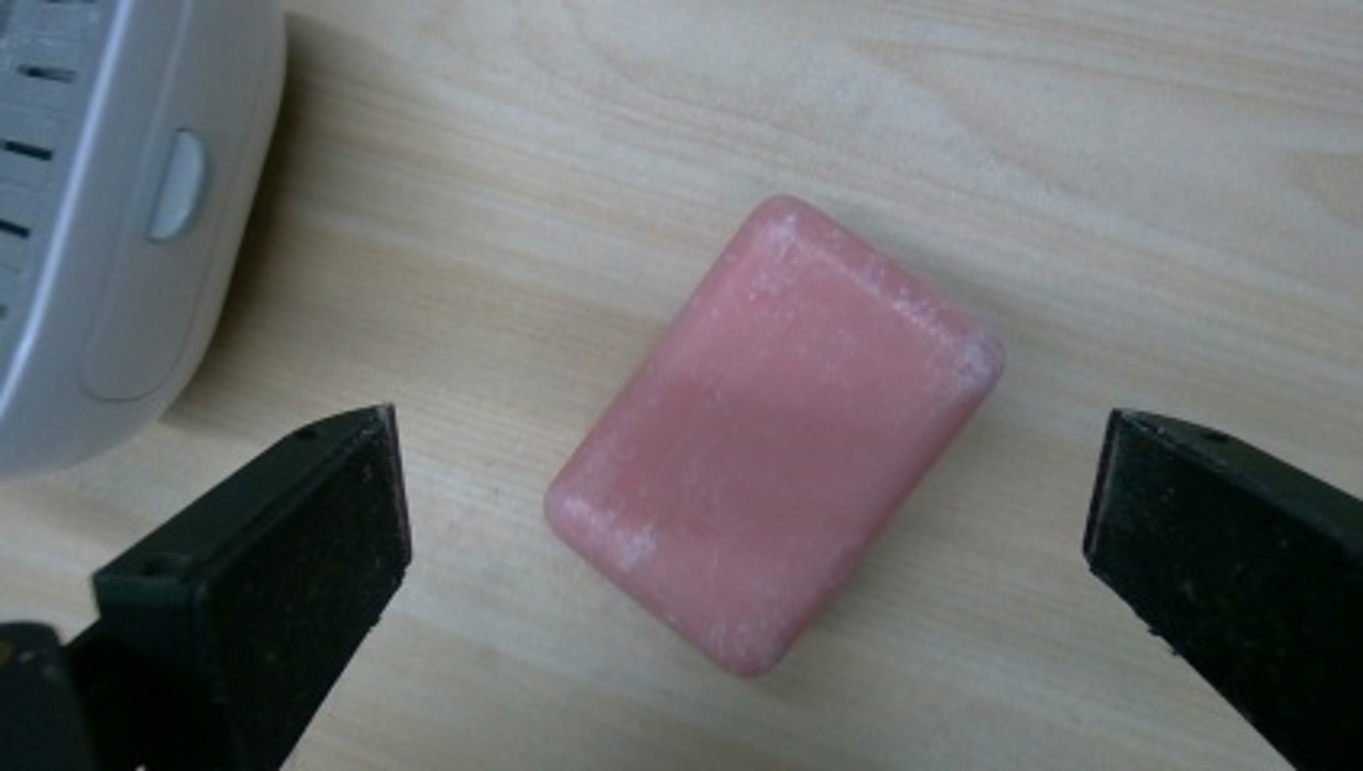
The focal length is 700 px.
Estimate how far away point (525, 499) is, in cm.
15.8
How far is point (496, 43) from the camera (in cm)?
16.3
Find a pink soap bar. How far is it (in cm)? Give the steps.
Position in the image: (811, 383)
Edge pixels: (640, 603), (898, 266)
Apparent size = sqrt((898 - 640)**2 + (603 - 266)**2) = 424 px
Actual size ~ 7.4 cm
Depth = focal length * actual size / apparent size = 700 * 7.4 / 424 = 12.2 cm
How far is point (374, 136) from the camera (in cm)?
16.6
